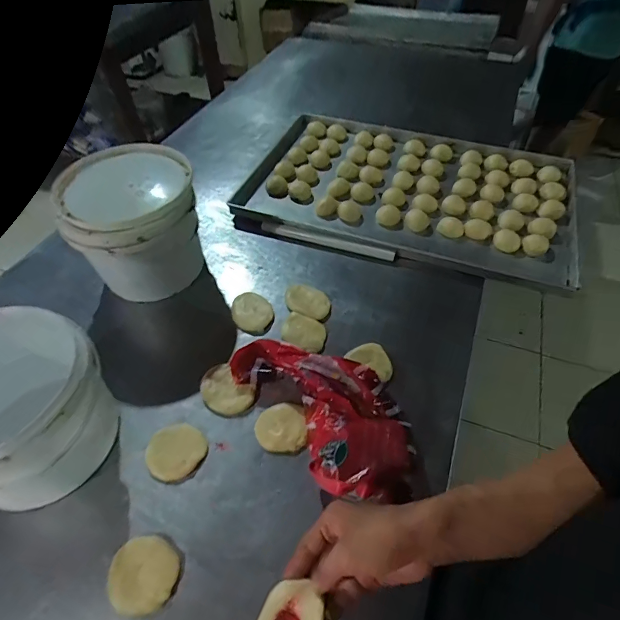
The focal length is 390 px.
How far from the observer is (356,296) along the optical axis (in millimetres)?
725

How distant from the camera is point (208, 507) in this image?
50.5 cm

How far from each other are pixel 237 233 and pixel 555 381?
1.328m

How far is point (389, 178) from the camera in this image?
102.0 cm

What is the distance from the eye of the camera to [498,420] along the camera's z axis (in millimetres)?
1543

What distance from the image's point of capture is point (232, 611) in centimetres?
43.9

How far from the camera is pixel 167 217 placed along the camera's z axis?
632 mm

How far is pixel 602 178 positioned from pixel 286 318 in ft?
8.051

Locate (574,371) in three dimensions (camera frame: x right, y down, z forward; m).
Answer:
(0.992, 0.231, 1.473)

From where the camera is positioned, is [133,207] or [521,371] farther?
[521,371]

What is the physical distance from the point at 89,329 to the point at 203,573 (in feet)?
1.460

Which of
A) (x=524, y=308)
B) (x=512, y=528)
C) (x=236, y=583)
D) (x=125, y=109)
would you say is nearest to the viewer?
(x=512, y=528)

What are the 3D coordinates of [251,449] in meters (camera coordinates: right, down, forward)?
(-0.084, 0.199, 0.560)

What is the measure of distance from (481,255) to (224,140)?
77.2 cm

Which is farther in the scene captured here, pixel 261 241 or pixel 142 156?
pixel 261 241

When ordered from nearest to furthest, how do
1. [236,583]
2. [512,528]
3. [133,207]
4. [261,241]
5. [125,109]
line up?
1. [512,528]
2. [236,583]
3. [133,207]
4. [261,241]
5. [125,109]

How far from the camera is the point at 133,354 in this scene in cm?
70.6

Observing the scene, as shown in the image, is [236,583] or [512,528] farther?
[236,583]

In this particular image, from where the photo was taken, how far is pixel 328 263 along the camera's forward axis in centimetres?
77.9

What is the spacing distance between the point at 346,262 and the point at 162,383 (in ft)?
1.354

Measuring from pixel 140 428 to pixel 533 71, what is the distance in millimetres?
1992

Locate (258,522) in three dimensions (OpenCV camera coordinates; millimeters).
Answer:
(-64, 264, 487)

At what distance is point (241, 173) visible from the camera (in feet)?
3.245
